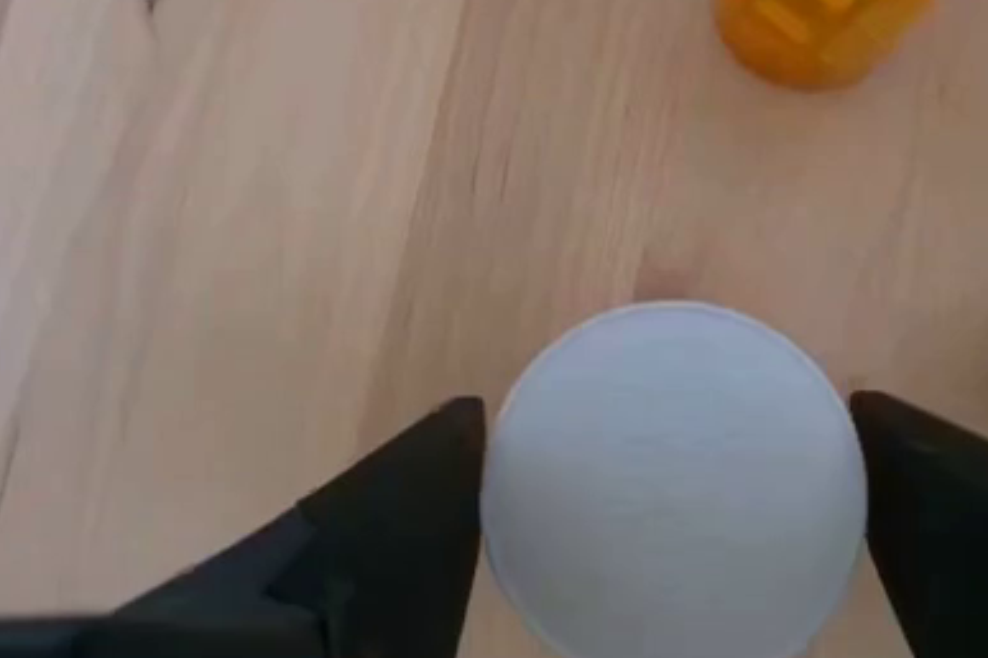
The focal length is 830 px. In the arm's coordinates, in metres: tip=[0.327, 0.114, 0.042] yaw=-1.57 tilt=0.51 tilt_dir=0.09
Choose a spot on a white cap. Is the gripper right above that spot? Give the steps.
White cap: pixel (672, 480)
Going straight down, the gripper lands at: (676, 438)
Offset right in the image ≈ -0.001 m
Offset up in the image ≈ -0.005 m
Image right, in the arm's axes = (cos(yaw), sin(yaw)) = (cos(-1.57), sin(-1.57)) = (0.001, -1.000)
Image up, in the arm's axes = (-sin(yaw), cos(yaw)) = (1.000, 0.001)
Move = offset right * image right + offset up * image up = -0.001 * (0.001, -1.000) + (-0.005) * (1.000, 0.001) = (-0.005, 0.001) m
Goal = tip + move = (0.327, 0.114) + (-0.005, 0.001) = (0.322, 0.115) m
Distance to move = sqrt((-0.005)^2 + 0.001^2) = 0.005 m
Lined up (within 0.02 m)? 0.005 < 0.02, so yes
